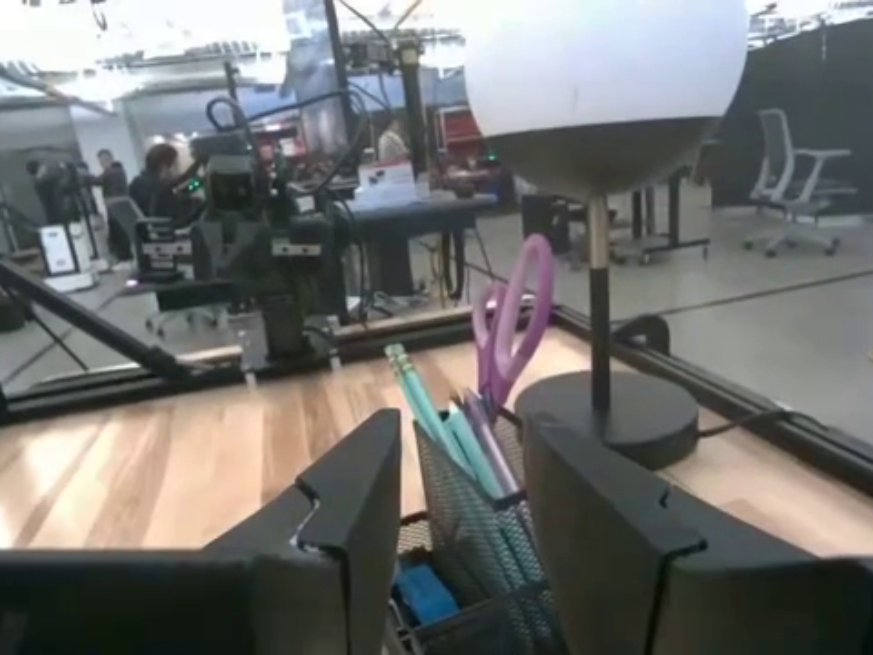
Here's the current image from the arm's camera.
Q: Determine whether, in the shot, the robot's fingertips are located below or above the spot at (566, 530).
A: Above
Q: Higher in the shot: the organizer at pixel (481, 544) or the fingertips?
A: The fingertips
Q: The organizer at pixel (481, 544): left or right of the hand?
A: Right
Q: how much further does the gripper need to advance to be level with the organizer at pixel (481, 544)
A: About 139 mm
